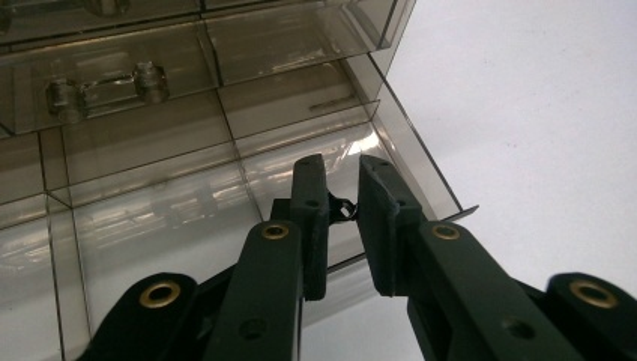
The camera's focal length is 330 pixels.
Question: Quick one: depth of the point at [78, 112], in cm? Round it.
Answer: Depth: 10 centimetres.

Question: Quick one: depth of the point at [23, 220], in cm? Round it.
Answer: Depth: 13 centimetres.

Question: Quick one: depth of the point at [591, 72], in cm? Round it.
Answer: Depth: 21 centimetres.

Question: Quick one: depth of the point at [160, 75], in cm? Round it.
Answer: Depth: 11 centimetres.

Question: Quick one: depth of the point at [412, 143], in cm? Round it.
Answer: Depth: 17 centimetres.

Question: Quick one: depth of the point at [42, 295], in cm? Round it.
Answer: Depth: 12 centimetres.

